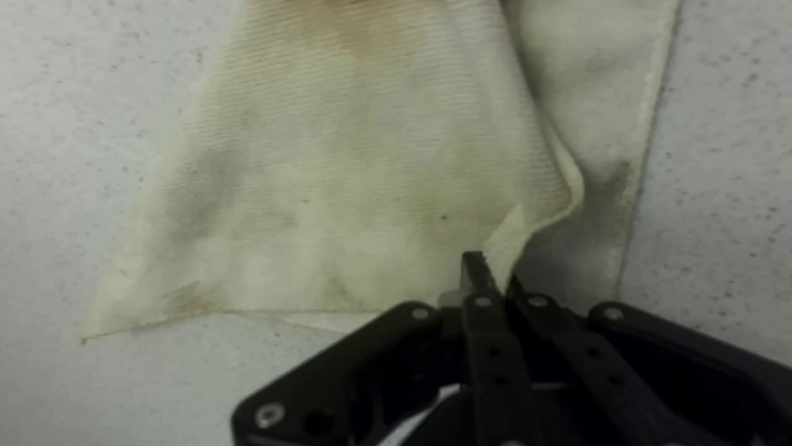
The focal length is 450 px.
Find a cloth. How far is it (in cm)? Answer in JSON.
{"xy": [372, 155], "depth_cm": 18.9}
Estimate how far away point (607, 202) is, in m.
0.169
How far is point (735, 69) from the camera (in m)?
0.143
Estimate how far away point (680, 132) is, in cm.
15.4
